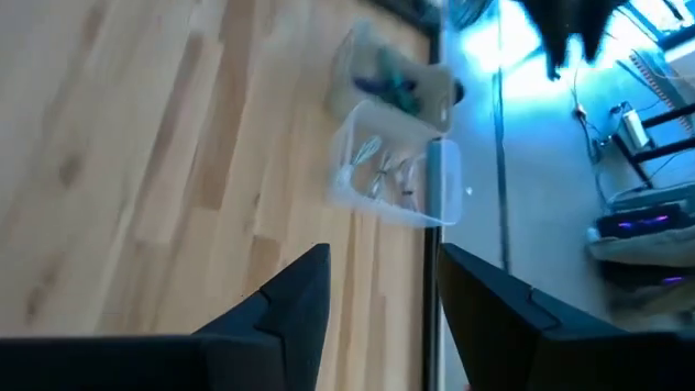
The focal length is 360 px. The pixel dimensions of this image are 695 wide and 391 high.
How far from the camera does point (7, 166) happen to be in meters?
0.338

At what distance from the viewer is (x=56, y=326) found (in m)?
0.327

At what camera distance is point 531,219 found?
214.7 cm

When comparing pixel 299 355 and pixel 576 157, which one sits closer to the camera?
pixel 299 355

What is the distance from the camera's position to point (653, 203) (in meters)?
2.348

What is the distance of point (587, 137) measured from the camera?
278.2 cm

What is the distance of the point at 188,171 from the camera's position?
1.373ft

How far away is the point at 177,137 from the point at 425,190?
373mm

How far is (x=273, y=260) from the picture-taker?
0.443 m

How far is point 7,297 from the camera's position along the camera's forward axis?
0.316 metres

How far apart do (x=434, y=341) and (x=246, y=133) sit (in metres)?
0.397

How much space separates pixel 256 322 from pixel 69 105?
0.432 metres

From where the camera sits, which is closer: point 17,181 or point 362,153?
point 17,181

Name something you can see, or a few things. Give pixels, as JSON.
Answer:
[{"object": "clear bin", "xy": [395, 180]}]

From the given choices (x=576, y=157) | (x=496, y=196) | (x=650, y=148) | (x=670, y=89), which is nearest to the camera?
(x=496, y=196)

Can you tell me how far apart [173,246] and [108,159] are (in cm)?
11.4

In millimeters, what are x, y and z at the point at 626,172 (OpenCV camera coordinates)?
(2265, -183, 2819)

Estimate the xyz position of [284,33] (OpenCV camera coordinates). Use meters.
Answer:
(-0.095, -0.244, 0.538)
